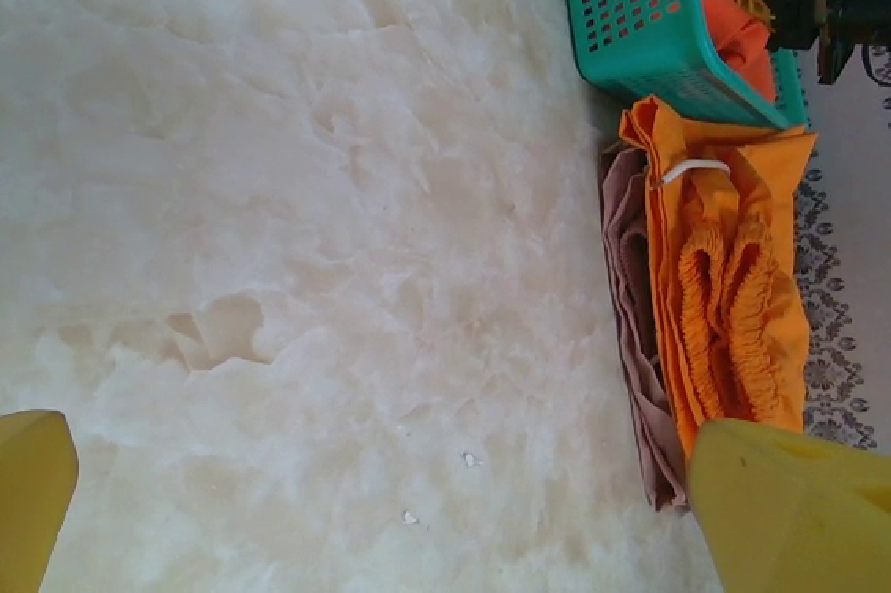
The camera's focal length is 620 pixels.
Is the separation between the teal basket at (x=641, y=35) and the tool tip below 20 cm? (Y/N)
N
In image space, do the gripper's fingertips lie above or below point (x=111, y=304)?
below
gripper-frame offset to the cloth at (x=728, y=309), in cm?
right 24.7, then down 17.7, then forward 29.8
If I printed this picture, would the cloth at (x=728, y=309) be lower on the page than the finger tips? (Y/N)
N
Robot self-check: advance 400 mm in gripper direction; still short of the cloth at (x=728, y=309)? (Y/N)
N
